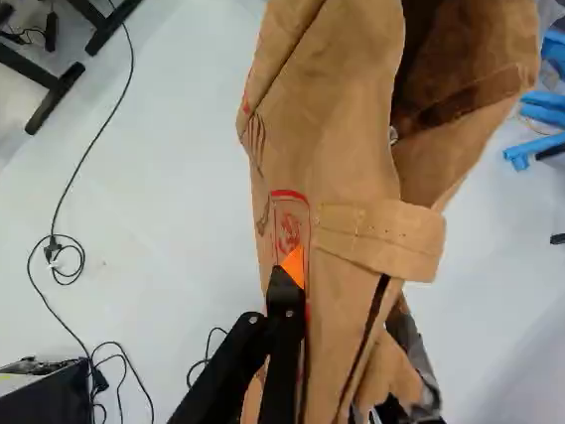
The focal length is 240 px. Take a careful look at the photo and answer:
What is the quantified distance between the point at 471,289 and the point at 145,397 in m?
1.756

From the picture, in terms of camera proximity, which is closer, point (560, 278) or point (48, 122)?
point (560, 278)

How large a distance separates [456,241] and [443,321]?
0.386 meters

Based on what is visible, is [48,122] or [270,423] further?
[48,122]

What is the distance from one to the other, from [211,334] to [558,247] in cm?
176.7

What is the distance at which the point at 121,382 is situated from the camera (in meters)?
1.332

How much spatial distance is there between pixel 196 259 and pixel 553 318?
5.858 ft

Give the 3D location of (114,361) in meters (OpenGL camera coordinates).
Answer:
(-0.912, -0.820, -1.354)

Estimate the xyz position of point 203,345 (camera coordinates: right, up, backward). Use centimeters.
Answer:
(-41.3, -69.9, -127.6)

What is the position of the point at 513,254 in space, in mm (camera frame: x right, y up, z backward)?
(1100, -202, -1023)

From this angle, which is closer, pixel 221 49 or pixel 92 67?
pixel 221 49

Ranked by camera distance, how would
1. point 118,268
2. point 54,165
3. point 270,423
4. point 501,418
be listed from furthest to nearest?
point 54,165
point 118,268
point 501,418
point 270,423

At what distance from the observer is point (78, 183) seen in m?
1.556

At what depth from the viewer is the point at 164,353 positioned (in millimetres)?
1309

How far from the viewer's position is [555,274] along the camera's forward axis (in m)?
0.975

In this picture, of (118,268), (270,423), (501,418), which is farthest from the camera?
(118,268)

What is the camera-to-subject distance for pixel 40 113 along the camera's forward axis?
1.650m

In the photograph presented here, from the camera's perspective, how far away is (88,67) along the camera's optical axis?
1676 mm

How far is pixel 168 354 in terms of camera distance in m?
1.304

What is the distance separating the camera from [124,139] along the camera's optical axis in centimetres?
153.9

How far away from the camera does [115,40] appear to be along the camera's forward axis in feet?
5.463

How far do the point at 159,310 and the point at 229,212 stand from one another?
25.61 inches

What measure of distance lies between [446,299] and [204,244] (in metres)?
1.265
